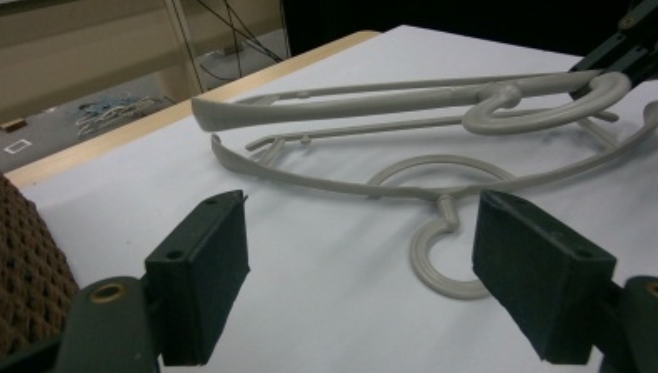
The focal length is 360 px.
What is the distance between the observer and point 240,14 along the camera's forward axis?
1649 millimetres

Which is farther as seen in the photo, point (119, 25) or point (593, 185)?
point (119, 25)

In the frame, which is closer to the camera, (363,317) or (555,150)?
(363,317)

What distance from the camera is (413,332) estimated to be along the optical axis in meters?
0.208

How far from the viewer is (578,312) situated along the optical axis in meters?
0.070

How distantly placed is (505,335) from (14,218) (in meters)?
0.297

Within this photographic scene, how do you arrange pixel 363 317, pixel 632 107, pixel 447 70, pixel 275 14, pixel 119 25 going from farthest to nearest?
pixel 275 14, pixel 119 25, pixel 447 70, pixel 632 107, pixel 363 317

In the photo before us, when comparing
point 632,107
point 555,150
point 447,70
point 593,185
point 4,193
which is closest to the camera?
point 4,193

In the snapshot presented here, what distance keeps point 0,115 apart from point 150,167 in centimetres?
134.8

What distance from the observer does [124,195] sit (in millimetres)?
336

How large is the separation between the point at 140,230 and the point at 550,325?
300 mm

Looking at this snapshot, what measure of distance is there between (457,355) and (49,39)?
5.253 feet

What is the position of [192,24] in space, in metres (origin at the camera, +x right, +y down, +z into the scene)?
(-0.580, -0.691, 1.541)

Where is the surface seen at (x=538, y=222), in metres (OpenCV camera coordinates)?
(0.047, 0.008, 0.080)

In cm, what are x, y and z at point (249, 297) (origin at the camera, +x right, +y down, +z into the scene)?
(-5.2, 7.3, 23.7)

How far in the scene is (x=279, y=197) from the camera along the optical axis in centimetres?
31.3

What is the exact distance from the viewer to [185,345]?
0.238 ft

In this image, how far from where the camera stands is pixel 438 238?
26.0 cm

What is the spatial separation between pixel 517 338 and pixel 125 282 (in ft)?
0.674

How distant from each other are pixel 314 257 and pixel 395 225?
67 mm

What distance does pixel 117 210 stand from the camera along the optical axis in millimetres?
319

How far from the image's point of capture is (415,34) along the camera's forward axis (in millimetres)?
605

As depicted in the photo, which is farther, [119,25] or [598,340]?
[119,25]
